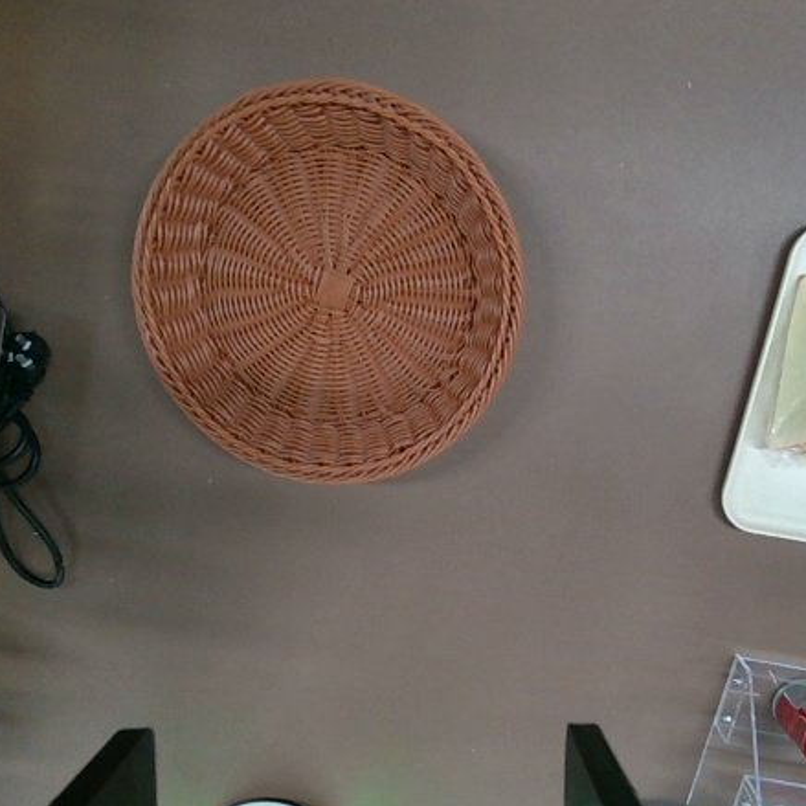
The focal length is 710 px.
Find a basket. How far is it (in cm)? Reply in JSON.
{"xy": [329, 270], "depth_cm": 56.7}
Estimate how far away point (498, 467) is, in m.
0.619
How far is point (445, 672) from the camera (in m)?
0.669
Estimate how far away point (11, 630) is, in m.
0.662
